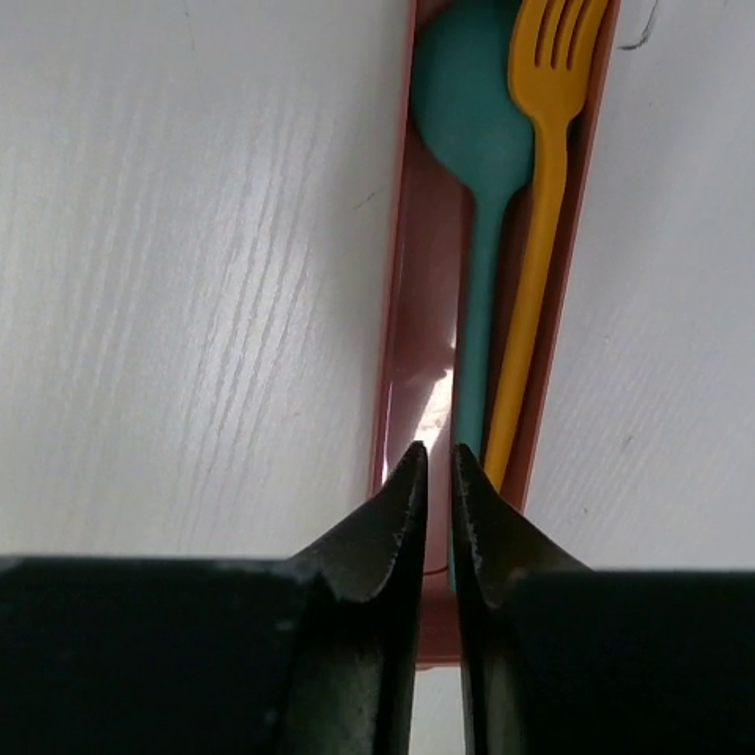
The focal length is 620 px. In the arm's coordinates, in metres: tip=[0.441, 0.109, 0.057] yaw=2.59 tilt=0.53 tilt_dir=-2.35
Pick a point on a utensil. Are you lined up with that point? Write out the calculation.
Utensil: at (557, 30)
Spot straight below the gripper: (423, 392)
Offset right in the image ≈ 0.029 m
Offset up in the image ≈ 0.094 m
Image right, in the arm's axes = (cos(yaw), sin(yaw)) = (cos(2.59), sin(2.59)) = (-0.852, 0.524)
Image up, in the arm's axes = (-sin(yaw), cos(yaw)) = (-0.524, -0.852)
Move = offset right * image right + offset up * image up = 0.029 * (-0.852, 0.524) + 0.094 * (-0.524, -0.852) = (-0.074, -0.065) m
Target = tip + move = (0.441, 0.109) + (-0.074, -0.065) = (0.367, 0.044) m
Length of the move = sqrt((-0.074)^2 + (-0.065)^2) = 0.098 m
Lined up (within 0.02 m)? 0.098 >= 0.02, so no
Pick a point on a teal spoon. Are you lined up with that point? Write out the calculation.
Teal spoon: at (469, 121)
Spot straight below the gripper: (423, 392)
Offset right in the image ≈ 0.009 m
Offset up in the image ≈ 0.075 m
Image right, in the arm's axes = (cos(yaw), sin(yaw)) = (cos(2.59), sin(2.59)) = (-0.852, 0.524)
Image up, in the arm's axes = (-sin(yaw), cos(yaw)) = (-0.524, -0.852)
Move = offset right * image right + offset up * image up = 0.009 * (-0.852, 0.524) + 0.075 * (-0.524, -0.852) = (-0.047, -0.059) m
Target = tip + move = (0.441, 0.109) + (-0.047, -0.059) = (0.394, 0.050) m
Length of the move = sqrt((-0.047)^2 + (-0.059)^2) = 0.075 m
Lined up (within 0.02 m)? 0.075 >= 0.02, so no
